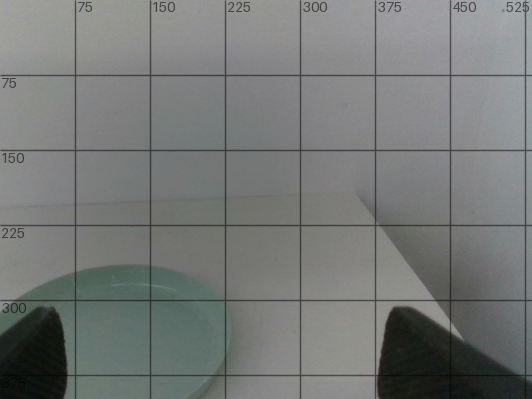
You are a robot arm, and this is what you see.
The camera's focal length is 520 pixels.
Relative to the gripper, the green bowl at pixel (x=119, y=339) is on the left.
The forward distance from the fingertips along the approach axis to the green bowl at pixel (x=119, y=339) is 249 millimetres.
